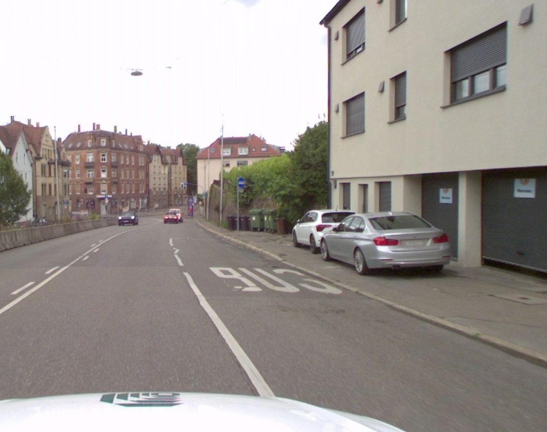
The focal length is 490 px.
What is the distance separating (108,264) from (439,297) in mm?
7915

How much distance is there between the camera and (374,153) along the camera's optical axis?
17914 mm

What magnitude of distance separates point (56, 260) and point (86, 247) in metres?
5.51

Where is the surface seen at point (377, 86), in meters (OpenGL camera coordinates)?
(3.11, 4.21, -17.63)

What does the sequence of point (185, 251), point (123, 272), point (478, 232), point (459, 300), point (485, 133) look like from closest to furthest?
point (459, 300), point (123, 272), point (485, 133), point (478, 232), point (185, 251)

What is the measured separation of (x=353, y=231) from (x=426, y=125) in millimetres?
3808

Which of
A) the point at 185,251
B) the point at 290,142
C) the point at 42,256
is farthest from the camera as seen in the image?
the point at 290,142

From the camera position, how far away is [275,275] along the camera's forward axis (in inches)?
466

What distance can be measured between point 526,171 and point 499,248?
6.14ft

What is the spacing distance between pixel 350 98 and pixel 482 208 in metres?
8.44

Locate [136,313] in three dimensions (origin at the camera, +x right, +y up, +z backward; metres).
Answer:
(-1.98, -1.39, -6.79)

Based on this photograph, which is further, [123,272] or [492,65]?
[492,65]

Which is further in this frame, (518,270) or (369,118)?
(369,118)

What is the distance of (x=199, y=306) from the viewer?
7566 mm

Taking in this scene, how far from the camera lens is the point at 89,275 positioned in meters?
10.7

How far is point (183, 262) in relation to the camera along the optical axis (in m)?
13.8

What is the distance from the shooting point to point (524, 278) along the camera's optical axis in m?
11.3

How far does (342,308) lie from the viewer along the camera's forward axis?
8090 millimetres

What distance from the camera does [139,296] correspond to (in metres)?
8.15

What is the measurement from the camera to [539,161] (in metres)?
10.8

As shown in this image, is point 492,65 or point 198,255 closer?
point 492,65

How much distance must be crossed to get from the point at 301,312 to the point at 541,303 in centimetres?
359

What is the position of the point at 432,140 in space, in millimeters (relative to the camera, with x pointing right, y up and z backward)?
(3828, 1966, -14394)
